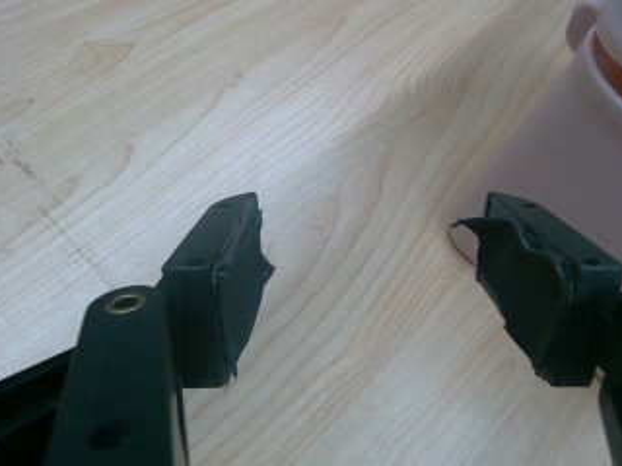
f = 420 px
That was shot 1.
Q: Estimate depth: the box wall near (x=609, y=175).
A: The depth of the box wall near (x=609, y=175) is 13.7 centimetres.
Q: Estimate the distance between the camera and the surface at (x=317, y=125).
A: The distance from the camera to the surface at (x=317, y=125) comes out to 26.3 centimetres.
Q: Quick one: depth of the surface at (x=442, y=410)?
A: Measured from the camera, the surface at (x=442, y=410) is 20.0 centimetres away.
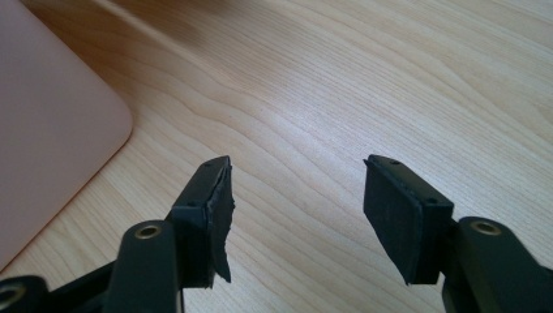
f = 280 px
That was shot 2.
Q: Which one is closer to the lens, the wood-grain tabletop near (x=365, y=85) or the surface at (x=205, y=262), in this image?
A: When the wood-grain tabletop near (x=365, y=85) and the surface at (x=205, y=262) are compared by distance to the camera, the closer is the surface at (x=205, y=262).
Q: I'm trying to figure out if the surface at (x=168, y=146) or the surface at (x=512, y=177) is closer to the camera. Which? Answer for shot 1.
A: Between the surface at (x=168, y=146) and the surface at (x=512, y=177), the one that comes first in depth is the surface at (x=512, y=177).
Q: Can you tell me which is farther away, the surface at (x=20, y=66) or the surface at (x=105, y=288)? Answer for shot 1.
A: In terms of distance to the camera, between the surface at (x=20, y=66) and the surface at (x=105, y=288) the larger belongs to the surface at (x=20, y=66).
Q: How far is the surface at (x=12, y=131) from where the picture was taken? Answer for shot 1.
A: The distance from the camera to the surface at (x=12, y=131) is 23.6 centimetres.
